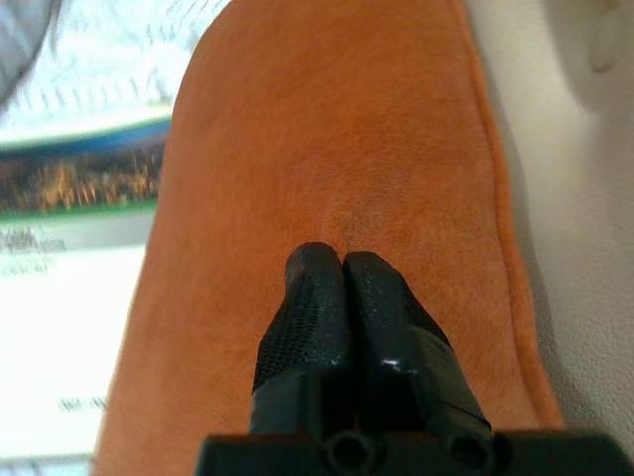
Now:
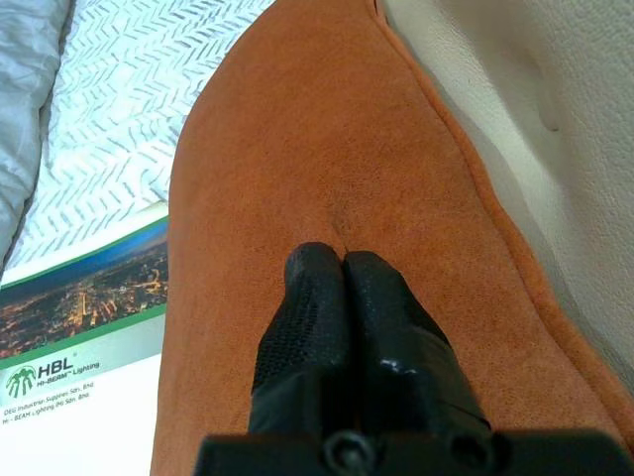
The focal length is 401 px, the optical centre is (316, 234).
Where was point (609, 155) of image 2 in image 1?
out of view
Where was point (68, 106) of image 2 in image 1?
out of view
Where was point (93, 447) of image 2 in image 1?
[41, 319]
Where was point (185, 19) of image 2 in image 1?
out of view
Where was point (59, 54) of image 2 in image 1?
out of view
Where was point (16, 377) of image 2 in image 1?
out of view
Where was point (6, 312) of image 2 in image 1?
out of view
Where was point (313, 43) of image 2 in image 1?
out of view
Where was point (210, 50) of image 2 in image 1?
out of view
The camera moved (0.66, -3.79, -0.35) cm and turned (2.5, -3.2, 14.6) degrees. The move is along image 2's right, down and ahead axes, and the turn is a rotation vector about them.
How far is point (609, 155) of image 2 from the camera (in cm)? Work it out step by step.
Same point in image 1: out of view, so can't triangulate
Estimated depth ≈ 10.3 cm
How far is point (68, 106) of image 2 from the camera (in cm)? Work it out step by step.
Same point in image 1: out of view, so can't triangulate
Estimated depth ≈ 53.8 cm
